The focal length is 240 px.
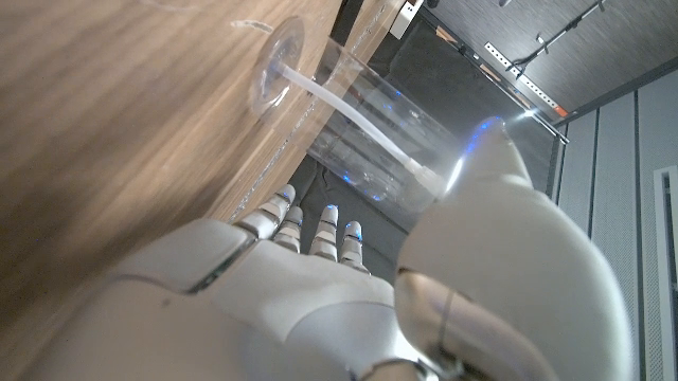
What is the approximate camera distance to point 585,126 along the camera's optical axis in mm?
1923

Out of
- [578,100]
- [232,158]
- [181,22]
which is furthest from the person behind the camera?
[578,100]

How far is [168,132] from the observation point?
100 mm

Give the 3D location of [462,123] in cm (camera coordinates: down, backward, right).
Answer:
(-26.4, -89.4, 45.0)

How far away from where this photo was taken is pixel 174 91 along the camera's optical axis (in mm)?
90

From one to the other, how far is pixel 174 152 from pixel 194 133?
0.042 ft

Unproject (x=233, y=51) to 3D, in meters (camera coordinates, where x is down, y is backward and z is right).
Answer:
(-0.063, -0.109, -0.050)

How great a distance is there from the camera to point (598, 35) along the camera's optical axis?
160.6 cm

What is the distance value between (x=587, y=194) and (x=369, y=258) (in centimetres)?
187.6

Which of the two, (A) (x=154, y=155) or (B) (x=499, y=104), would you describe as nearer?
(A) (x=154, y=155)

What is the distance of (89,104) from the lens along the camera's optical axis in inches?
2.59

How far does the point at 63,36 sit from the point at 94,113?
0.068ft

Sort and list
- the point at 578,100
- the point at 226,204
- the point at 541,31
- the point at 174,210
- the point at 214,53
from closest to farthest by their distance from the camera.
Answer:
the point at 214,53 < the point at 174,210 < the point at 226,204 < the point at 541,31 < the point at 578,100

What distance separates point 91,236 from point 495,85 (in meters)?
1.276

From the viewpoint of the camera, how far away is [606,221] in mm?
1429

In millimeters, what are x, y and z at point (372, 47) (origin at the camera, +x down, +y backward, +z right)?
(-353, -596, 74)

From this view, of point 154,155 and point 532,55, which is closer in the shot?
point 154,155

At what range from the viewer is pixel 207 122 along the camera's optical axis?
121mm

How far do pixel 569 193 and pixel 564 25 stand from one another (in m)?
1.080

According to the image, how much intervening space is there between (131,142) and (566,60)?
2640mm

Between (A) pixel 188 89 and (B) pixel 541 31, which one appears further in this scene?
(B) pixel 541 31

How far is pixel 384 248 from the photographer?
2.015 ft

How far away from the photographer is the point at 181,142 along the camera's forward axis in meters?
0.112
